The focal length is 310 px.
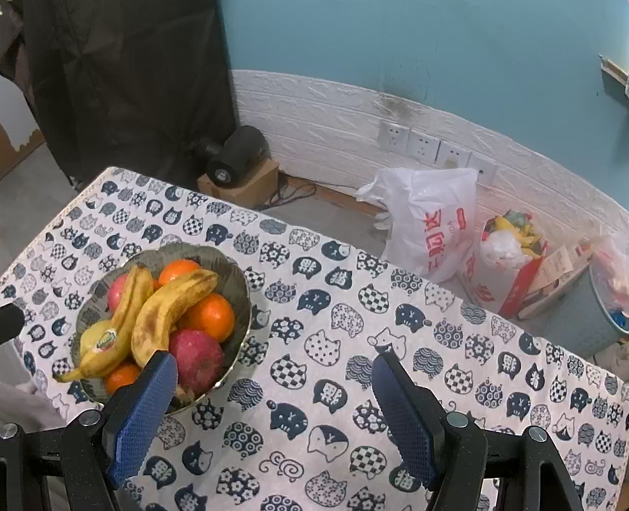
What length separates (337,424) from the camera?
29.1 centimetres

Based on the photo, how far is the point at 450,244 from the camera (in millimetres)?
759

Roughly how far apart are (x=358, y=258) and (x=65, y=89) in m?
0.779

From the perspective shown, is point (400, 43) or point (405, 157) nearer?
point (400, 43)

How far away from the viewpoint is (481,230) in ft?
2.183

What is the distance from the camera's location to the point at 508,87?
1.759ft

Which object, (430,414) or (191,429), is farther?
(191,429)

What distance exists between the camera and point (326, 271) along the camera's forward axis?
39.9 centimetres

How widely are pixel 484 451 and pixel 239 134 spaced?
1046 millimetres

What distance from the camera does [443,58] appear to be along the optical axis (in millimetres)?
576

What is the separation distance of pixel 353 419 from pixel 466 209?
63.3 cm

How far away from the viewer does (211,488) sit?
225 millimetres

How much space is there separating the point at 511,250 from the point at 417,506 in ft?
1.824

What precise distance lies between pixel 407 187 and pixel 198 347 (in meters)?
0.629

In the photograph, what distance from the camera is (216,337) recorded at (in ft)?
1.039

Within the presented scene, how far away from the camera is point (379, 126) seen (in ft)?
2.619

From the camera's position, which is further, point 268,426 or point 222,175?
point 222,175

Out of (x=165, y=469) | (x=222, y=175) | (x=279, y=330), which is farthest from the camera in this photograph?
(x=222, y=175)

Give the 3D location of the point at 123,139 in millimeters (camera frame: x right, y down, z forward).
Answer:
(-473, -310, 638)

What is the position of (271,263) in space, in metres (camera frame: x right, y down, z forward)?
(-0.058, 0.011, 0.419)

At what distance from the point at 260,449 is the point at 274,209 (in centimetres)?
85.9

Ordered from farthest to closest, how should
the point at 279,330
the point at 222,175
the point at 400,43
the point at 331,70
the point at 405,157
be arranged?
the point at 222,175 > the point at 405,157 > the point at 331,70 > the point at 400,43 > the point at 279,330

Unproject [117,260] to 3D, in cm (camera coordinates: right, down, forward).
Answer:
(-32.8, 0.4, 44.4)
